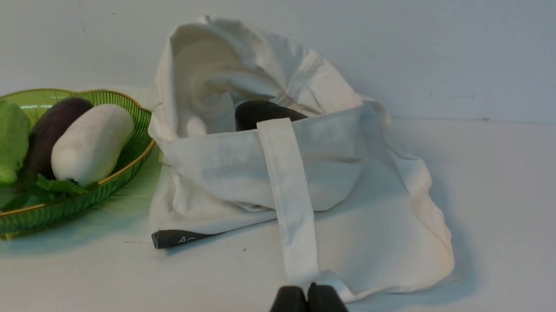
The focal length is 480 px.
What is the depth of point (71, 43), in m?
0.55
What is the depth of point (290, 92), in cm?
49.6
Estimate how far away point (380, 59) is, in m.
0.53
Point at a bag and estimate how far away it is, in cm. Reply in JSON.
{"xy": [270, 157], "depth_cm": 32.7}
